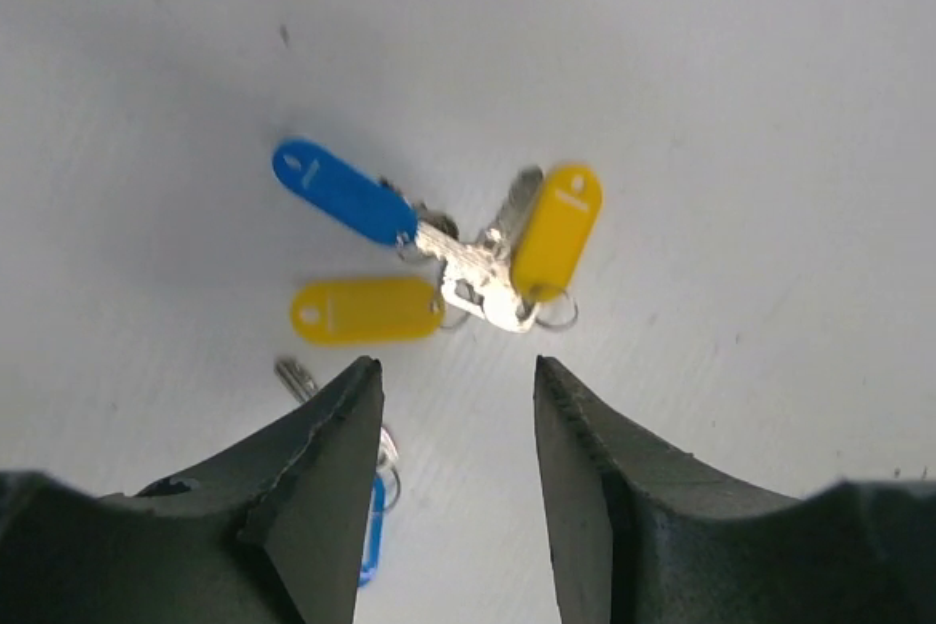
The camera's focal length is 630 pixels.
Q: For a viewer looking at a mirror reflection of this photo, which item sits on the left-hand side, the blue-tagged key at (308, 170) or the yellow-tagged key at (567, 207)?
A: the yellow-tagged key
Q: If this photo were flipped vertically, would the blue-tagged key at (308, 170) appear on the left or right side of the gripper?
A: left
